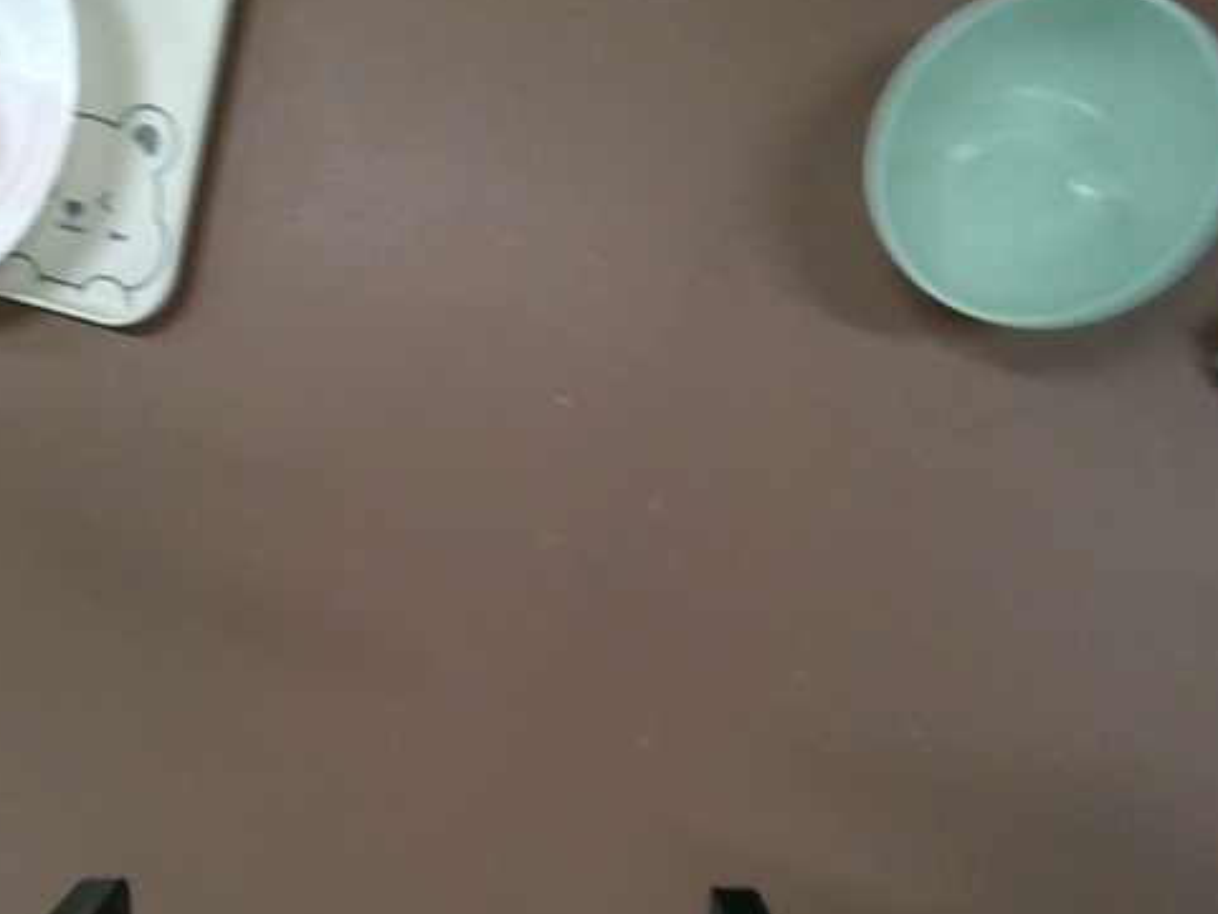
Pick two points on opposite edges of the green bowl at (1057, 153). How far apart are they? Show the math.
True size ≈ 12.8 cm
Opposite edges: (933, 28), (1180, 275)
Size in the image = √((1180 − 933)² + (275 − 28)²) = 349 px
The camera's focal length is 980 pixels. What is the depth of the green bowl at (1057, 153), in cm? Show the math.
Distance from the camera = focal length × true size / size in the image = 980 × 12.8 / 349 = 35.9 cm
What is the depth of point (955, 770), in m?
0.431
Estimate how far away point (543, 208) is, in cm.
45.1
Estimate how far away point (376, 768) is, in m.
0.502
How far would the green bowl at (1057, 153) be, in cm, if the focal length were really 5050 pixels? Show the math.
Distance from the camera = focal length × true size / size in the image = 5050 × 12.8 / 349 = 185.2 cm
